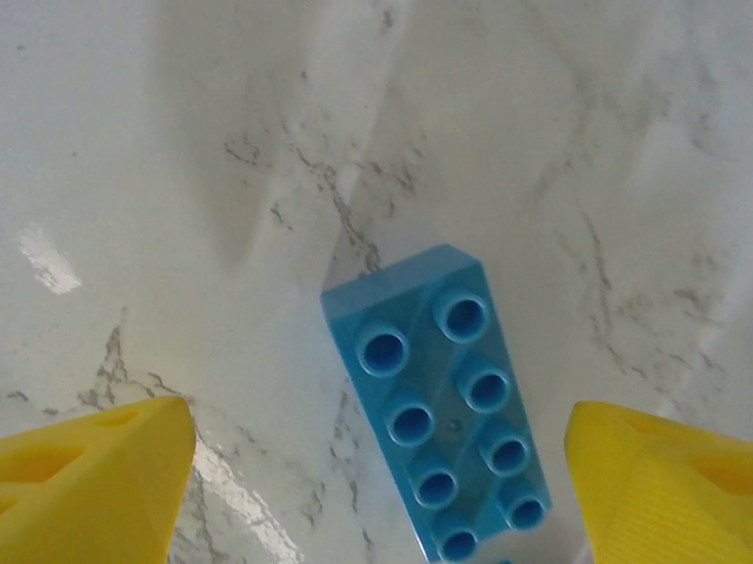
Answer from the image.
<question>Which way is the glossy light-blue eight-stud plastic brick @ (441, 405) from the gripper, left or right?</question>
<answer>I'm going with right.</answer>
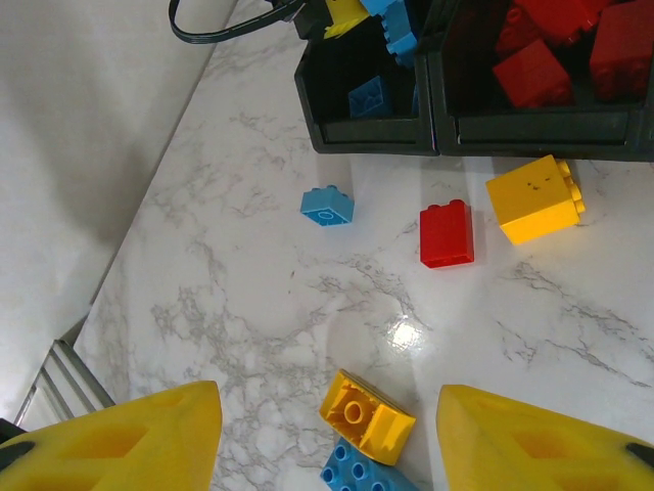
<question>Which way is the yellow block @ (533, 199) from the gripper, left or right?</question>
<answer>I'm going with right.</answer>
